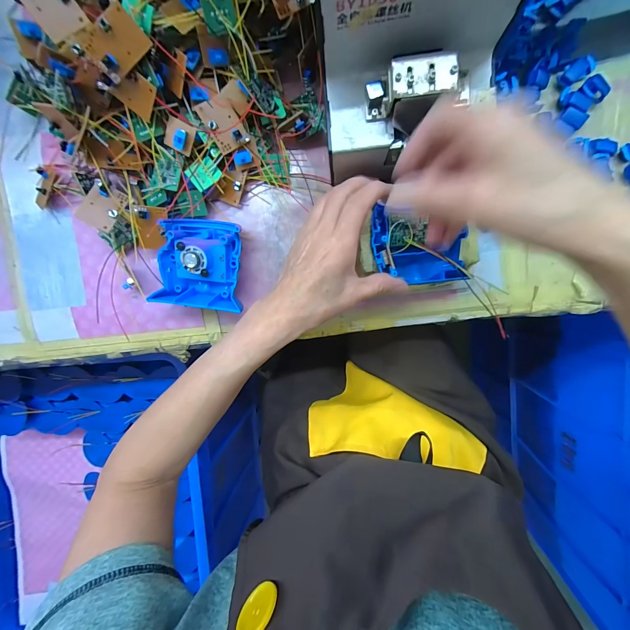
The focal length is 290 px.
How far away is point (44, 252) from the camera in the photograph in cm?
32.5

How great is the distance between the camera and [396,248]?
0.272 m

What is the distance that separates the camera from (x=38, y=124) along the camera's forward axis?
315 mm

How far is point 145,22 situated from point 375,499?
0.425 m

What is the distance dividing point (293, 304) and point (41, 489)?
27.90 inches

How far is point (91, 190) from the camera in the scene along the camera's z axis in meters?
0.272

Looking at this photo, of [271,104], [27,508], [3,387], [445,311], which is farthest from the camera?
[27,508]

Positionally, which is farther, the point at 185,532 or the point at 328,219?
the point at 185,532

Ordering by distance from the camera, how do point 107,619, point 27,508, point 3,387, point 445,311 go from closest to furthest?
point 107,619 < point 445,311 < point 3,387 < point 27,508

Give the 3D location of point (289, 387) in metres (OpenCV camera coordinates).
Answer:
(-0.043, 0.123, 0.484)

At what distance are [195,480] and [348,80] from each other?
56.0cm

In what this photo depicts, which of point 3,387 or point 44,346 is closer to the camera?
point 44,346

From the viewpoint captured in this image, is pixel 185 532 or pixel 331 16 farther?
pixel 185 532

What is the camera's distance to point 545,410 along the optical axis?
55.4 cm

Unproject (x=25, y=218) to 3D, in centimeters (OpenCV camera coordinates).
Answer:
(-32.8, -11.0, 32.7)

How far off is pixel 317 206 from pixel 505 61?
0.215 m

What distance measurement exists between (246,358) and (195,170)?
186 millimetres

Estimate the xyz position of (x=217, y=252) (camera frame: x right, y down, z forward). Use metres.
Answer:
(-0.096, -0.061, 0.282)

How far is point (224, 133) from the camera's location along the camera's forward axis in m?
0.264

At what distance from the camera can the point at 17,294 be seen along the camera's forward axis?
1.072 feet

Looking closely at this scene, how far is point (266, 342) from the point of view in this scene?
0.795 ft

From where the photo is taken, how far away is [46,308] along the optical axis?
1.062ft

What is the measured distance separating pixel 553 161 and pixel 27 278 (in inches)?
18.77
